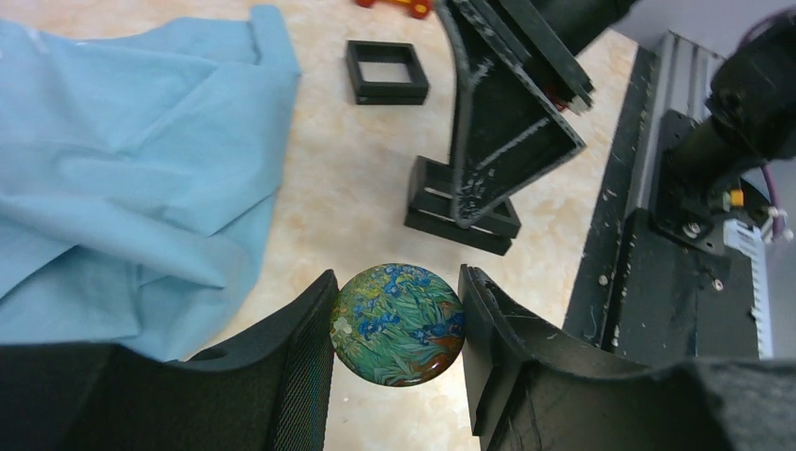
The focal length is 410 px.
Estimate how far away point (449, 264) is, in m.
0.31
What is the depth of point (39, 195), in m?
0.18
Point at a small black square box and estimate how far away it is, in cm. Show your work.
Position in the image: (374, 93)
Opposite edges: (349, 72), (424, 73)
Size in pixels = √((424 − 349)² + (73 − 72)²) = 75 px
Physical size ≈ 7.4 cm
Depth = focal length × physical size ÷ size in pixels = 410 × 7.4 ÷ 75 = 40.5 cm
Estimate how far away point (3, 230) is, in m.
0.20
